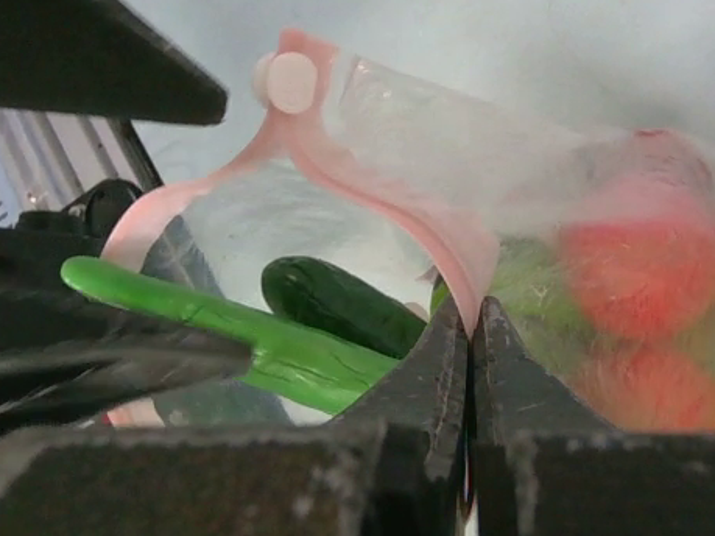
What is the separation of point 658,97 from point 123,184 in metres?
0.385

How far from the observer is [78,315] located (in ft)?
0.422

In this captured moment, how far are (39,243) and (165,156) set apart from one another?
16.6 cm

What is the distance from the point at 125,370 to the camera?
144 mm

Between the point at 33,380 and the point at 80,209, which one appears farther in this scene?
the point at 80,209

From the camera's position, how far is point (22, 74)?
177 millimetres

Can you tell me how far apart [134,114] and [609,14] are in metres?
0.368

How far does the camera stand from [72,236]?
1.317 ft

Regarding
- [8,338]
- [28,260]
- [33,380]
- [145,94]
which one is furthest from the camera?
[28,260]

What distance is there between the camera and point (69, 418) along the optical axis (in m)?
0.155

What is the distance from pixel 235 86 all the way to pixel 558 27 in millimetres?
246

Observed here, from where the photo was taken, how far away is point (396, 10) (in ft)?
1.615

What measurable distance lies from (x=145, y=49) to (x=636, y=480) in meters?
0.170

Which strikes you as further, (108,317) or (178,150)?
(178,150)

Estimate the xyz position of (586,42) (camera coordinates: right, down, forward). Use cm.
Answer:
(16.0, -15.8, 44.4)

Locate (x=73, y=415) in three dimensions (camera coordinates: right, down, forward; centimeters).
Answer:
(-5.8, 3.1, 15.4)

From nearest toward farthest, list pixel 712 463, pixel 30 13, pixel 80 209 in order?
pixel 712 463 → pixel 30 13 → pixel 80 209

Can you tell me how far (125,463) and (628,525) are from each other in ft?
0.082

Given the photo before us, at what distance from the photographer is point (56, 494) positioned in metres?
0.036

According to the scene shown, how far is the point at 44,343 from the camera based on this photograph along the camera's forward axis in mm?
122

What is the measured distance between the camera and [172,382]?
0.157m

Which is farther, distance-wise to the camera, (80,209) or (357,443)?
(80,209)

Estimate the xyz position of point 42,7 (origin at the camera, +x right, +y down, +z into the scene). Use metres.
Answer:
(-0.069, -0.059, 0.160)
